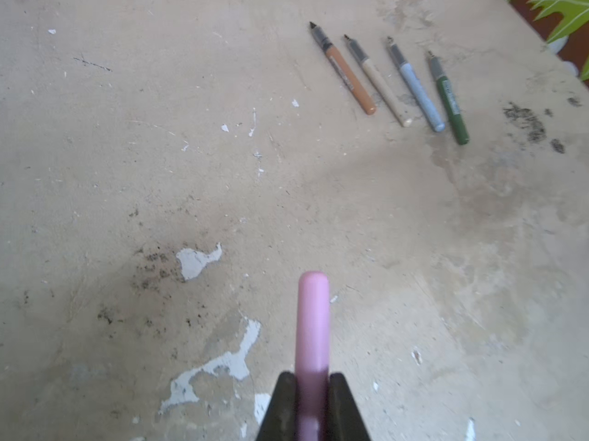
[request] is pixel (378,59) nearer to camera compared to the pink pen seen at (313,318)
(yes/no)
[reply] no
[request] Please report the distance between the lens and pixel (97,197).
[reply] 22.2 cm from the camera.
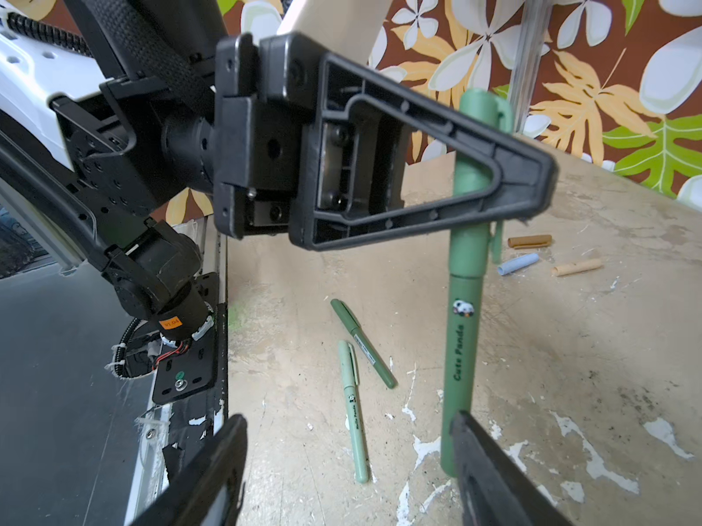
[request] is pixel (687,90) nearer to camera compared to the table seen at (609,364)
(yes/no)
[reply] no
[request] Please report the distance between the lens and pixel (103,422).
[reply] 33.8 cm from the camera.
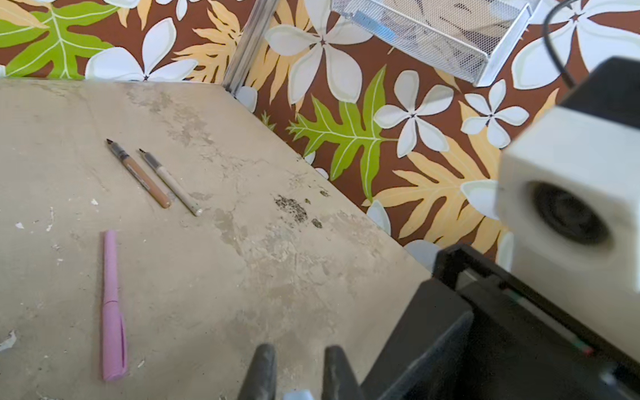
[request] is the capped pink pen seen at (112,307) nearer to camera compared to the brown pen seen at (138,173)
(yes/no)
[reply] yes
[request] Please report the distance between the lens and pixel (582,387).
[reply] 12.1 cm from the camera.
